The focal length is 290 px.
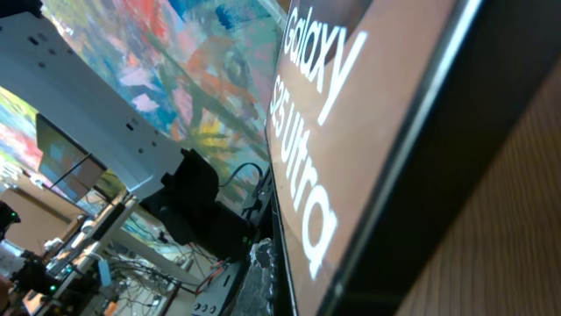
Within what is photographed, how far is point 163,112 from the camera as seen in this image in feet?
4.091

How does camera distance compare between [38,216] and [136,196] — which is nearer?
[136,196]

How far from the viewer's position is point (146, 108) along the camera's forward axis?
49.88 inches

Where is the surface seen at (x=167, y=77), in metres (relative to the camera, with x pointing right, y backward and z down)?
(-0.419, -1.080, -0.300)

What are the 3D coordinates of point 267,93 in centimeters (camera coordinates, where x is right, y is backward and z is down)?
(-3.4, -96.4, -21.3)

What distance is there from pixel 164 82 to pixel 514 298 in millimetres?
1165

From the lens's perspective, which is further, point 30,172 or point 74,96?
point 30,172

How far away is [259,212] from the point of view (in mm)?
415

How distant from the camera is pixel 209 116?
1.162 metres

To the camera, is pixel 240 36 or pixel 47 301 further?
pixel 47 301

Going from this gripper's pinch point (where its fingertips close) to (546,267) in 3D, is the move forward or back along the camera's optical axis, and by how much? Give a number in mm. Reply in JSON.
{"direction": "forward", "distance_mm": 81}

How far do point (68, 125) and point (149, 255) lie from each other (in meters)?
1.298

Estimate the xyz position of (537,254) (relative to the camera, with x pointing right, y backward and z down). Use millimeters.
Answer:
(169, -183, 63)

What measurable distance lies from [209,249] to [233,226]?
4.2cm

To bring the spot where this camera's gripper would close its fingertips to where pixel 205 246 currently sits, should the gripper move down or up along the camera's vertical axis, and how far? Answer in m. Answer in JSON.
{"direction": "down", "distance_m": 0.080}

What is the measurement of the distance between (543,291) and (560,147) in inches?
4.56

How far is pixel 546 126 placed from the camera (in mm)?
235

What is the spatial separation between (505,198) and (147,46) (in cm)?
108.7

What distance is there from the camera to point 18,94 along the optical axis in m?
0.250

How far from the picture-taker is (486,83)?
0.111ft

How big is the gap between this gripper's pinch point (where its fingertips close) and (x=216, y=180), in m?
0.287

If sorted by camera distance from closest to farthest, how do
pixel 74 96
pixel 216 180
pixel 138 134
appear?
pixel 74 96, pixel 138 134, pixel 216 180

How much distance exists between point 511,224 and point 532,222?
0.012 meters

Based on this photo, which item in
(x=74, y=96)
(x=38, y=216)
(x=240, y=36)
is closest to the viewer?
(x=74, y=96)

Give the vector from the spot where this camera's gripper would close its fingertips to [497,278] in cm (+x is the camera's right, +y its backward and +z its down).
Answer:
(14.7, -9.4, 4.7)

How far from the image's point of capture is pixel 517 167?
9.01 inches

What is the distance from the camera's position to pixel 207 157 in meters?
1.392
